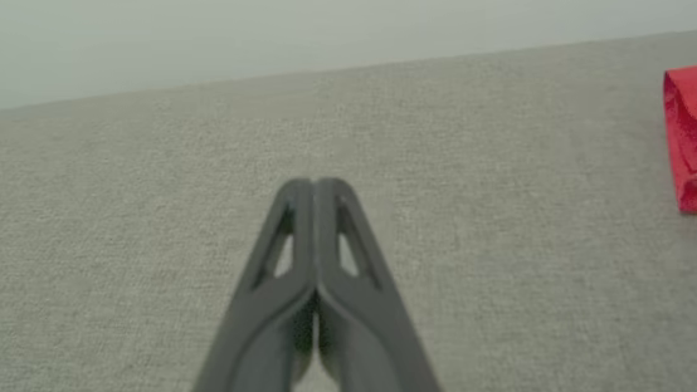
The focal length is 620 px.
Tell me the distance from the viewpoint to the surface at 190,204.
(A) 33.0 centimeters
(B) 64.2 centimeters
A
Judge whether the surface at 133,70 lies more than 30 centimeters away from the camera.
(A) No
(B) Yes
B
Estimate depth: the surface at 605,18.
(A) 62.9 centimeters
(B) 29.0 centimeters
A
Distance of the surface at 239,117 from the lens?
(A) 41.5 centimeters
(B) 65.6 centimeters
A
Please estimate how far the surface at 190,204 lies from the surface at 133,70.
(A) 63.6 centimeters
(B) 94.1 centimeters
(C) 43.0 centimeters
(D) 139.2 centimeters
C
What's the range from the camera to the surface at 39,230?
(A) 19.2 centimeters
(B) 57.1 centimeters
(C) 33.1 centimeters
C
